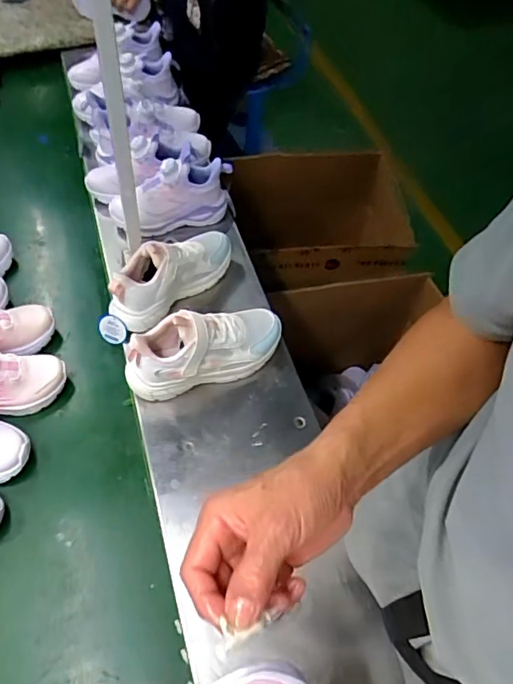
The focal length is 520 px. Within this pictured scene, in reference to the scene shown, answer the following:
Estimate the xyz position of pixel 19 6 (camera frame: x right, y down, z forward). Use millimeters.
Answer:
(-655, -907, 1449)

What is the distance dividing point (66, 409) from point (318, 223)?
1.048 m

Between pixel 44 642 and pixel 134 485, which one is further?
pixel 134 485

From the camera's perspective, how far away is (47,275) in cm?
90.0

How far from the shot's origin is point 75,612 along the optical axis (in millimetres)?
558

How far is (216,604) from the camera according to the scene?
30.1 cm

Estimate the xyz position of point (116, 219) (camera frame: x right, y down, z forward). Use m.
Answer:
(-0.255, -0.215, 0.931)

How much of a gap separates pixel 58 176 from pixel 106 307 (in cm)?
41.6

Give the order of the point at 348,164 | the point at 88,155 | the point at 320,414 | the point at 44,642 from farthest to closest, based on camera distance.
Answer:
the point at 348,164, the point at 320,414, the point at 88,155, the point at 44,642

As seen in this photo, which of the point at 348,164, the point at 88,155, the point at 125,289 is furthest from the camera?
the point at 348,164

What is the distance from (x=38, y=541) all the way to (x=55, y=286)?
0.456 metres

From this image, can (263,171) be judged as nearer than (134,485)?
No

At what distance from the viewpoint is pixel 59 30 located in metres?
1.349

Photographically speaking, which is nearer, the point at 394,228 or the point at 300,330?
the point at 300,330

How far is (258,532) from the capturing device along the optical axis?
311mm

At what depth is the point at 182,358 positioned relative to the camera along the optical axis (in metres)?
0.675

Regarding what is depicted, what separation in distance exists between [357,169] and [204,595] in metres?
1.399

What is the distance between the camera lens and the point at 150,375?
0.681m

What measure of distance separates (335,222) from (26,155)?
863mm

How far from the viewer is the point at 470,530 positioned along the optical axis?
1.154ft

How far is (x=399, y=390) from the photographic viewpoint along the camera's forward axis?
38.6 centimetres

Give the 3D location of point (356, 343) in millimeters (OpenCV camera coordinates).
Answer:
(256, 13, 1432)

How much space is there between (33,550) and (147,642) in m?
0.183
